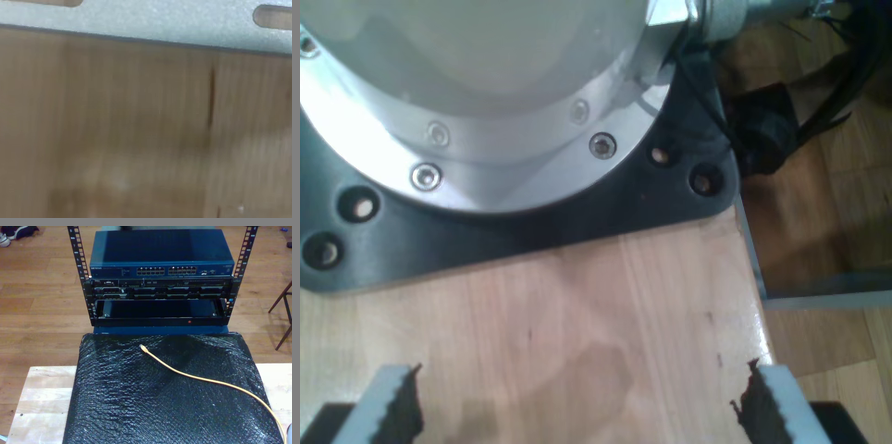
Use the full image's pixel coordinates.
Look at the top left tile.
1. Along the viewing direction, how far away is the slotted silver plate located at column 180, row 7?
Depth: 16.7 cm.
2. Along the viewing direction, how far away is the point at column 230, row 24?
Depth: 16.6 cm.
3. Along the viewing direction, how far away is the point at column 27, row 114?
Depth: 17.7 cm.
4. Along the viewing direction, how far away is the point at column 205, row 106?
Depth: 17.3 cm.
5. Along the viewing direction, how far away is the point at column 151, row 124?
Depth: 17.4 cm.
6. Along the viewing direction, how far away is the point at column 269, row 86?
Depth: 17.1 cm.
